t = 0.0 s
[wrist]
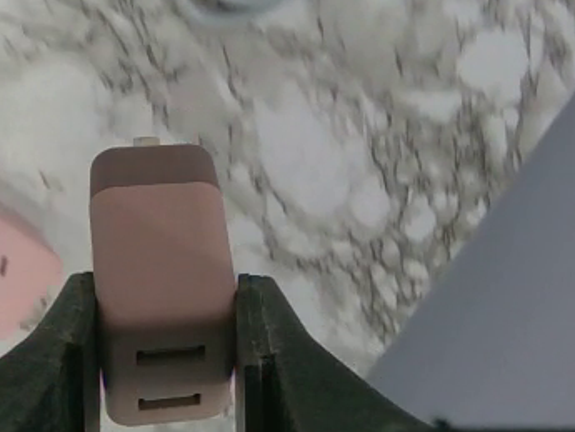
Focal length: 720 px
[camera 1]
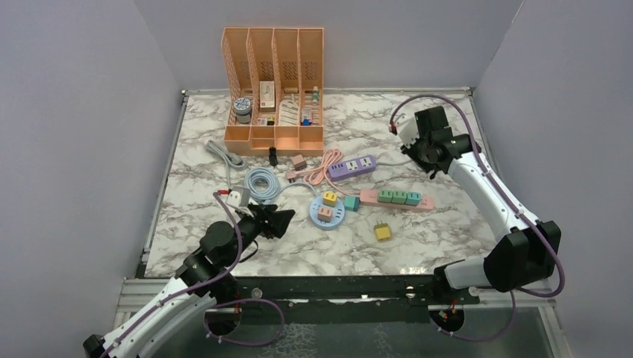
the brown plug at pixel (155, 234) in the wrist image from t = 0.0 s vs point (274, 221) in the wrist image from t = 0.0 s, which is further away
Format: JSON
{"answer": "point (274, 221) in the wrist image from t = 0.0 s"}
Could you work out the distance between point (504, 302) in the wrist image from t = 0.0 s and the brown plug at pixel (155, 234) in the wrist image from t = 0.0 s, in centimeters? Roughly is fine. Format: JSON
{"answer_cm": 38}
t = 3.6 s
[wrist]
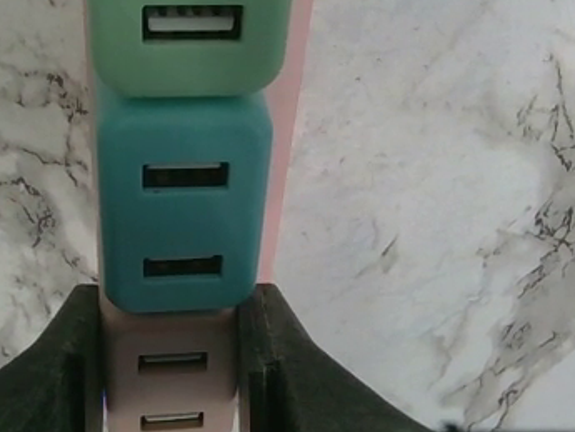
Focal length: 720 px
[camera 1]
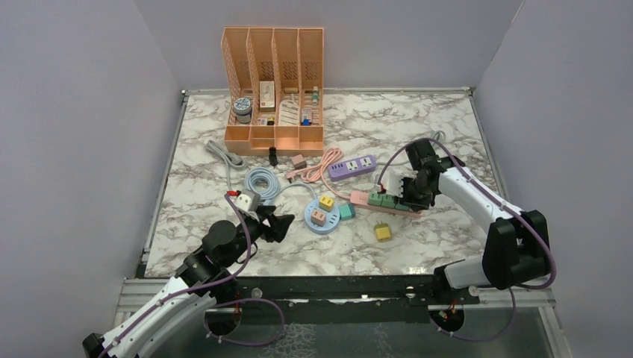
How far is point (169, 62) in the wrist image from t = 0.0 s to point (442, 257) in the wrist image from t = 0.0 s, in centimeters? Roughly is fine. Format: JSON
{"answer_cm": 23}
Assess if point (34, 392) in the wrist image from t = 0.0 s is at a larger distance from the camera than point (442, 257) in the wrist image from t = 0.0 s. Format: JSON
{"answer": false}
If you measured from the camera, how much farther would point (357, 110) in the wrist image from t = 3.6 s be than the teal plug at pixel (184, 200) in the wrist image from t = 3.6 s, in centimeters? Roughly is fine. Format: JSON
{"answer_cm": 9}
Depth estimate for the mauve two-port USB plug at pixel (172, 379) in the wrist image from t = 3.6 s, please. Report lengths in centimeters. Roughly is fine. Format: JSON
{"answer_cm": 13}
